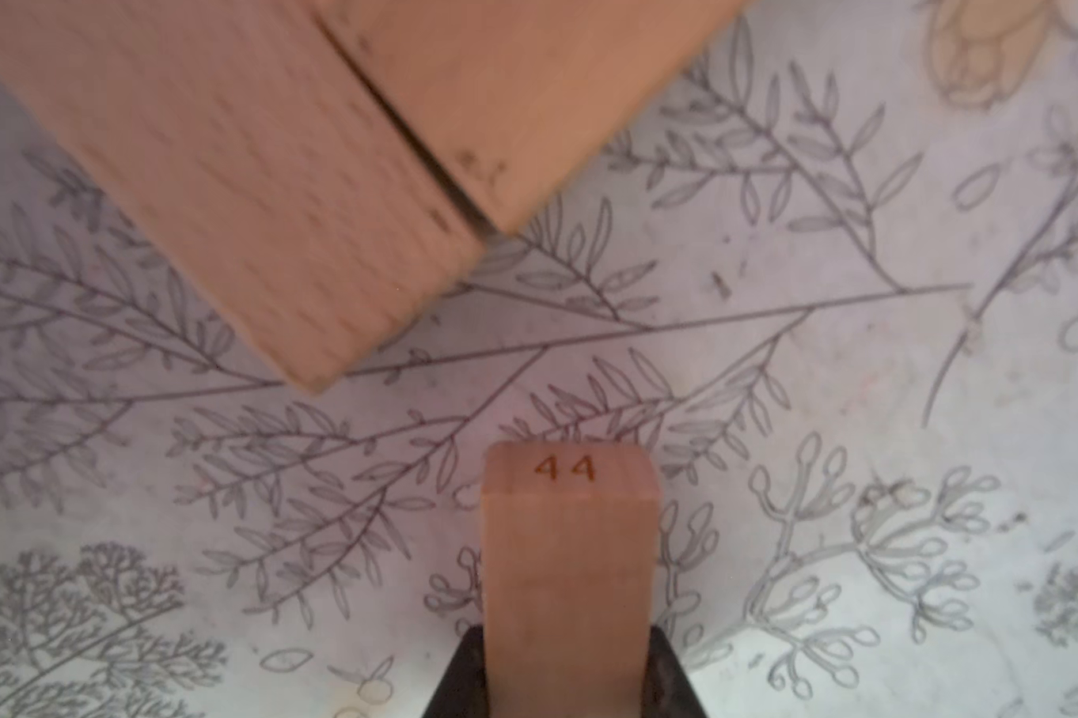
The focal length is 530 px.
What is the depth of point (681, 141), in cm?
6.8
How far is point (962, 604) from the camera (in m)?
0.10
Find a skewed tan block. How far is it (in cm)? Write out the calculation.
Location: (580, 617)
Opposite edges: (483, 621), (650, 621)
Size in pixels = 650 − 483 = 167 px
True size ≈ 2.4 cm
Distance = focal length × true size ÷ size in pixels = 530 × 2.4 ÷ 167 = 7.6 cm
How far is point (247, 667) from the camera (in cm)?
9.1
